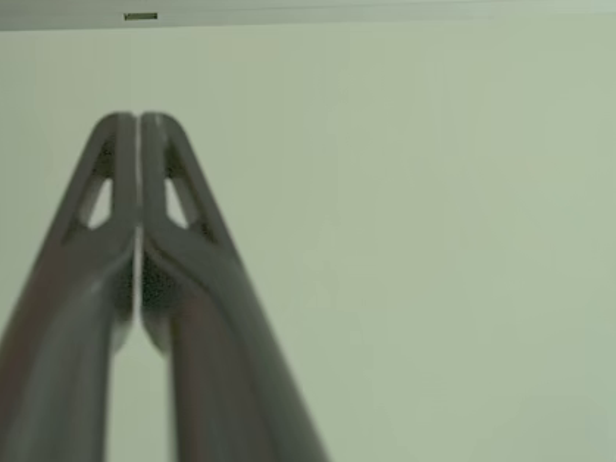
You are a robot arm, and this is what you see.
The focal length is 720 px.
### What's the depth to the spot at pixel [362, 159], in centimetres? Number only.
88.7

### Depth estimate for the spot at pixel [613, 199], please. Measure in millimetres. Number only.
984

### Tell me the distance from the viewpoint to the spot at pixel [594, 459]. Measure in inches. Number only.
53.5

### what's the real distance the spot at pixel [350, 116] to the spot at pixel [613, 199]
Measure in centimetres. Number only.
34.9

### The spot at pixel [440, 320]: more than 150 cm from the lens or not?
no

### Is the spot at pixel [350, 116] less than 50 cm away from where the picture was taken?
no

